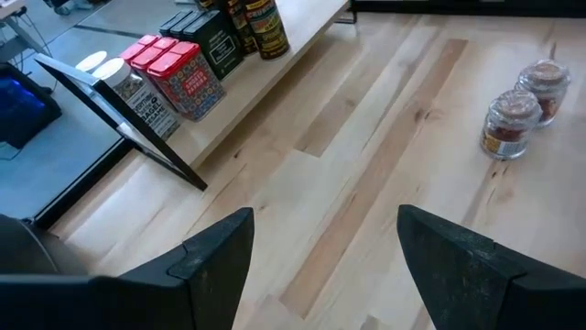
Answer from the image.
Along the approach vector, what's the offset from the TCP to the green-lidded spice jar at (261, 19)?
355 mm forward.
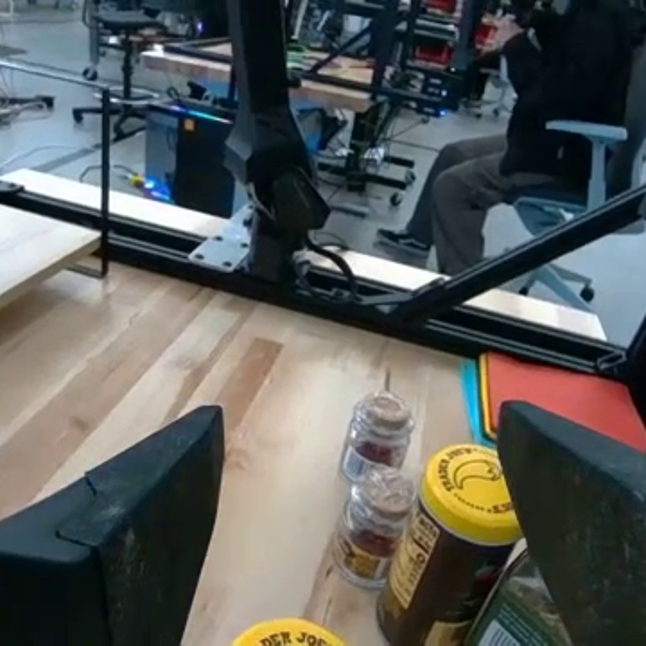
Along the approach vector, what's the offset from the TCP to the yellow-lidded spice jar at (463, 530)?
104 mm forward.
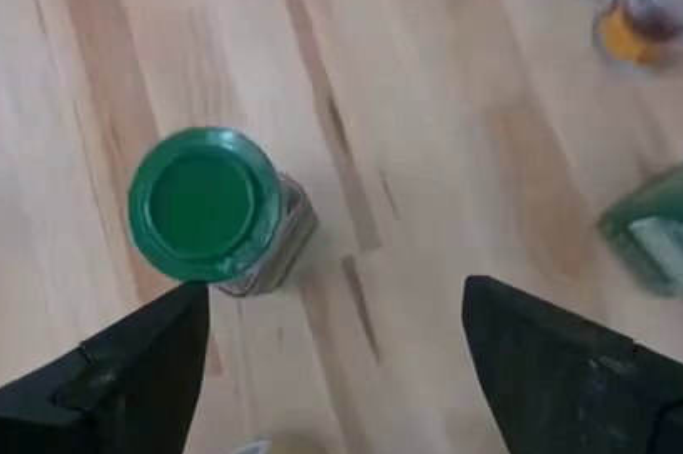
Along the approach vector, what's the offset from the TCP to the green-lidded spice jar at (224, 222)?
41 mm forward.
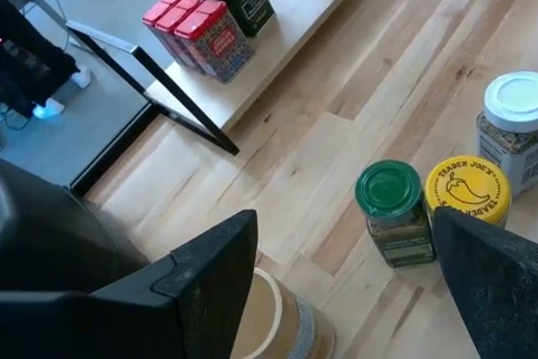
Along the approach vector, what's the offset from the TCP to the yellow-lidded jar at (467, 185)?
105 mm forward.
